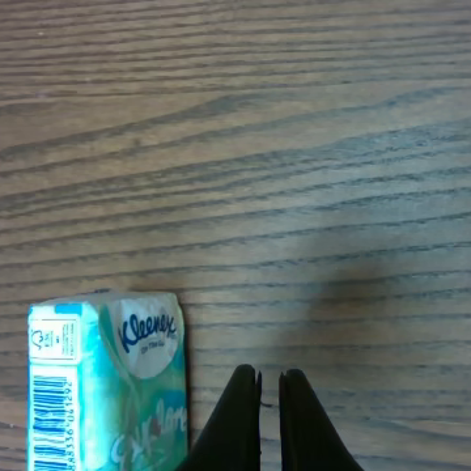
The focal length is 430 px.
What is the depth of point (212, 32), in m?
0.172
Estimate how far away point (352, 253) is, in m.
0.155
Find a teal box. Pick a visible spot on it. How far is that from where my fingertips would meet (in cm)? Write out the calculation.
Where the fingertips would meet: pixel (282, 389), depth ≈ 9.5 cm
Teal box: pixel (107, 393), depth ≈ 11.3 cm
Forward = object depth - fingertip depth = 11.3 - 9.5 = 1.8 cm
Right of the fingertips ≈ -4.7 cm
Down from the fingertips ≈ 0.8 cm
Straight-line distance = √(forward² + right² + down²) = √(1.8² + (-4.7)² + 0.8²) = 5.1 cm
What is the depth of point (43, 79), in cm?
18.2
